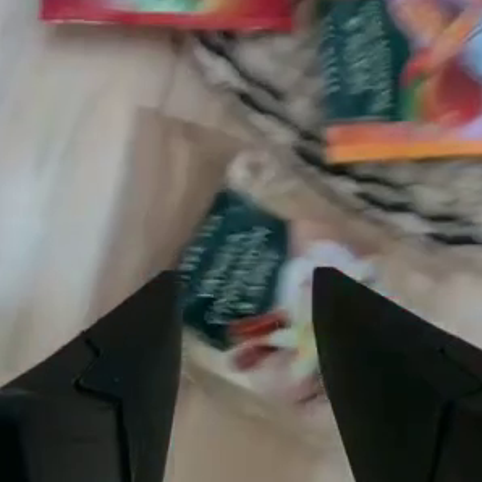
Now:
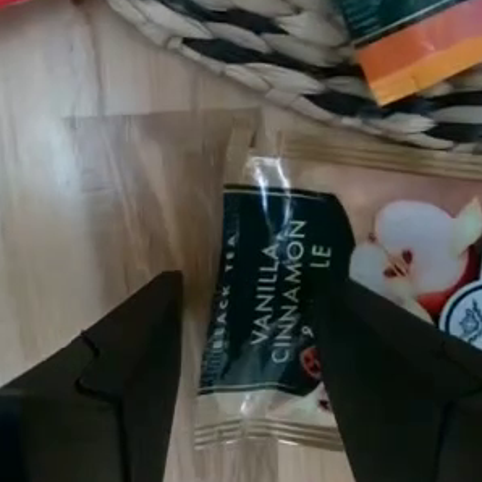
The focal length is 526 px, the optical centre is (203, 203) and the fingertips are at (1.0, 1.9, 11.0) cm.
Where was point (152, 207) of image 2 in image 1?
[170, 182]
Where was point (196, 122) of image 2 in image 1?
[217, 139]
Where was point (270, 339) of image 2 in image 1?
[217, 298]
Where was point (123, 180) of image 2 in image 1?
[158, 158]
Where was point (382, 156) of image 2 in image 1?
[324, 210]
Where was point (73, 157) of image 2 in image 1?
[131, 131]
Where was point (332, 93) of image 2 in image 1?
[306, 149]
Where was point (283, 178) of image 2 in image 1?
[263, 198]
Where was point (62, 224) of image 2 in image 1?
[106, 169]
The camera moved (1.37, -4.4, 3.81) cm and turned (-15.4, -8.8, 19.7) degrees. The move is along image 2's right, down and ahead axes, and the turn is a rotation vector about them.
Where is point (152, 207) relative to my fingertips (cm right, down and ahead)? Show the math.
Match in image 1: (170, 182)
Lens distortion: small
Corrected for the turn = (170, 182) rotated by (15.4, 8.8, -19.7) degrees = (220, 37)
Parallax in y = 37 - 207 = -170 px
Pixels from centre = 37 - 203 = -166 px
Depth = (focal length * move down - pixels from centre * move ahead) / parallax = (526 * (-4.4) - (-166) * 3.81) / (-170) = (-2314.4 - (-632.46)) / (-170) = -1681.94 / (-170) = 9.9 cm
Right of the camera = (x - centre x) * depth / focal length = (152 - 203) * 9.9 / 526 = -1.0 cm
Down from the camera = (y - centre y) * depth / focal length = (207 - 203) * 9.9 / 526 = 0.1 cm
From the fingertips = (right, down, depth) - fingertips = (-1.0, 0.1, 9.9) - (1.0, 1.9, 11.0) = (-2.0, -1.8, -1.1) cm
Between the fingers? no
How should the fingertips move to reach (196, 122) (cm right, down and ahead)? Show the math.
Match in image 1: (217, 139)
Lens distortion: small
Corrected for the turn = (217, 139) rotated by (15.4, 8.8, -19.7) degrees = (251, -28)
Parallax in y = -28 - 122 = -150 px
Pixels from centre = -28 - 203 = -231 px
Depth = (focal length * move down - pixels from centre * move ahead) / parallax = (526 * (-4.4) - (-231) * 3.81) / (-150) = (-2314.4 - (-880.11)) / (-150) = -1434.29 / (-150) = 9.6 cm
Right of the camera = (x - centre x) * depth / focal length = (196 - 203) * 9.6 / 526 = -0.1 cm
Down from the camera = (y - centre y) * depth / focal length = (122 - 203) * 9.6 / 526 = -1.5 cm
From the fingertips = (right, down, depth) - fingertips = (-0.1, -1.5, 9.6) - (1.0, 1.9, 11.0) = (-1.1, -3.4, -1.4) cm
Between the fingers? no
